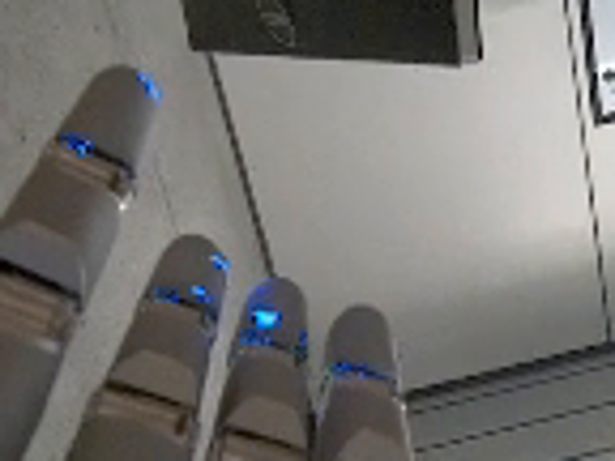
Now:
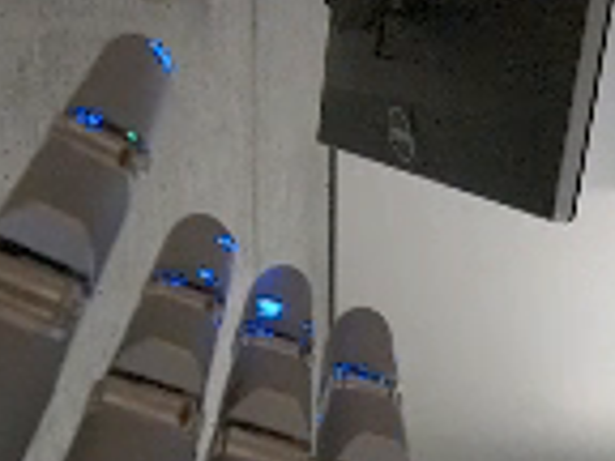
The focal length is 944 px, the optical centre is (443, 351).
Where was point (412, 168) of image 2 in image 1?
[298, 51]
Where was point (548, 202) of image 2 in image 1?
[451, 49]
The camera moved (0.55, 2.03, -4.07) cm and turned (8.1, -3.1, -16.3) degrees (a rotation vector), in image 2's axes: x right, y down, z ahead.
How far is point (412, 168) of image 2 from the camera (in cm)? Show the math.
Match in image 1: (298, 51)
Lens distortion: small, but non-square pixels can throw off triangulation
Depth ≈ 114.7 cm
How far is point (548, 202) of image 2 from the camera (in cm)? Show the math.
Match in image 1: (451, 49)
Lens distortion: small, but non-square pixels can throw off triangulation
Depth ≈ 93.6 cm
